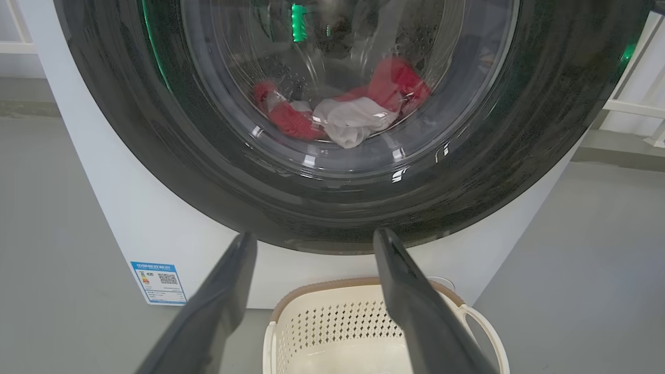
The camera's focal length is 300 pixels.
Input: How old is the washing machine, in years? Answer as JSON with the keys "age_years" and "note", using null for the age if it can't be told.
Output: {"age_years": null, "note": "The photo doesn't show how old the washing machine is."}
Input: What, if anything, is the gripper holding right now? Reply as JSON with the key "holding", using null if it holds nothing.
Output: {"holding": null}
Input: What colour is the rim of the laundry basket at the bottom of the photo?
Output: The basket's rim is brown.
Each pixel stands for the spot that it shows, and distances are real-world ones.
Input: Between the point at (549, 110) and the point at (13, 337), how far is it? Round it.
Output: 79 centimeters
